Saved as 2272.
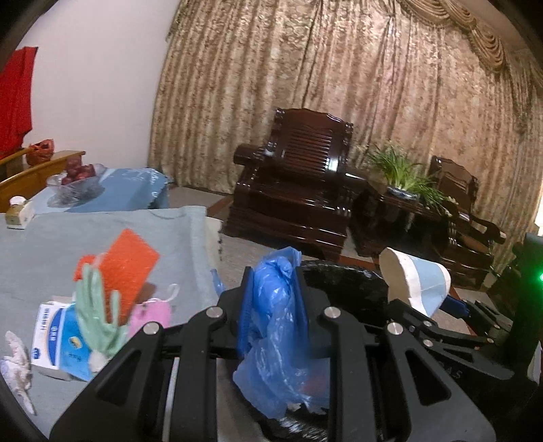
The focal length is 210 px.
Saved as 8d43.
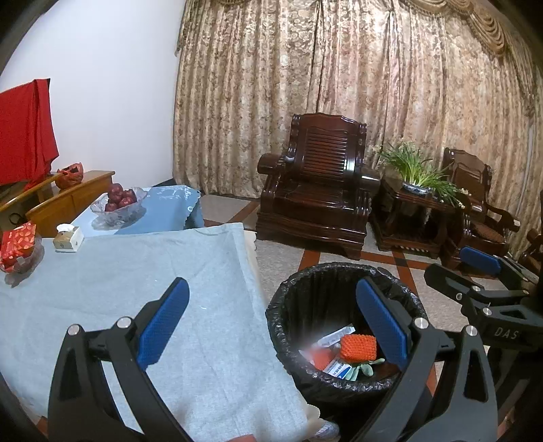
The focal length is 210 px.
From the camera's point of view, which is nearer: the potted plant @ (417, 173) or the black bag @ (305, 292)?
The black bag.
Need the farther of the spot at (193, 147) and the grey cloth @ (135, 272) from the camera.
The spot at (193, 147).
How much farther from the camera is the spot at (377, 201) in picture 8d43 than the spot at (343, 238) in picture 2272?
0.58 m.
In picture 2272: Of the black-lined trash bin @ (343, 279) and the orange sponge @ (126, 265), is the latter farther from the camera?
No.
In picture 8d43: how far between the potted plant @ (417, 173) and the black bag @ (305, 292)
1.48 m.
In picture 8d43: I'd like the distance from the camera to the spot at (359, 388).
0.22 m.
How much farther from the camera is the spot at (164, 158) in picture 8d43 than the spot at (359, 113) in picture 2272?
0.62 m.
